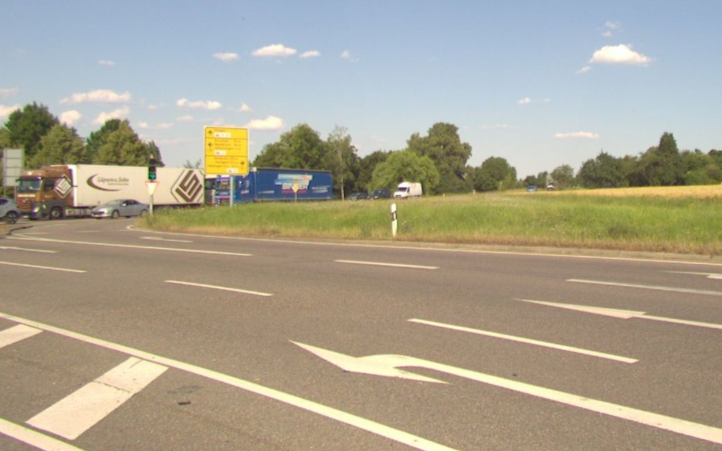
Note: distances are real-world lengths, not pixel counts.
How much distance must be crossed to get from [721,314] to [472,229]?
1190 centimetres

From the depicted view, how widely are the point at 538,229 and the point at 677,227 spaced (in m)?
4.54

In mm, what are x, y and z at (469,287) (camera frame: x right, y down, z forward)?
(1667, 928, 10483)

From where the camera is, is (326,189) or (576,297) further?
(326,189)

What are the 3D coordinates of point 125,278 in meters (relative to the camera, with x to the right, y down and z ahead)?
(-4.30, 0.94, 13.57)

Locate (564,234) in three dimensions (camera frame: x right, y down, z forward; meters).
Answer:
(4.88, 0.23, 16.04)

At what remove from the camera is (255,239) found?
2438 cm

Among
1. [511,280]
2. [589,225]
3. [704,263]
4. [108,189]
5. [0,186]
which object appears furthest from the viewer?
[0,186]

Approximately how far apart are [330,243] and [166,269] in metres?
6.97

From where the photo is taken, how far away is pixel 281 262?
52.3ft

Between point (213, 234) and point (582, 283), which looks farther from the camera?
point (213, 234)

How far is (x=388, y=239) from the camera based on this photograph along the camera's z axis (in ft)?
64.3

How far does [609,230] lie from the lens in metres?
15.2

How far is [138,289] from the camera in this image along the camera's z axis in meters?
11.7

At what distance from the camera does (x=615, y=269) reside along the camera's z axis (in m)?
11.9

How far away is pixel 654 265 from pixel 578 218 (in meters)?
6.80

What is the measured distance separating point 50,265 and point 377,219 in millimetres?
10929

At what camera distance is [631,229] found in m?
15.1

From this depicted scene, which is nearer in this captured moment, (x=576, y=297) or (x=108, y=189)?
(x=576, y=297)

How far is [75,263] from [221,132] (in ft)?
71.3

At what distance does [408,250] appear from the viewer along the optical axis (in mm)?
17953

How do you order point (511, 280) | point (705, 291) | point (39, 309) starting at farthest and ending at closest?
point (511, 280) → point (39, 309) → point (705, 291)

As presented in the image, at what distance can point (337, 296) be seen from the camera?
10.2 meters
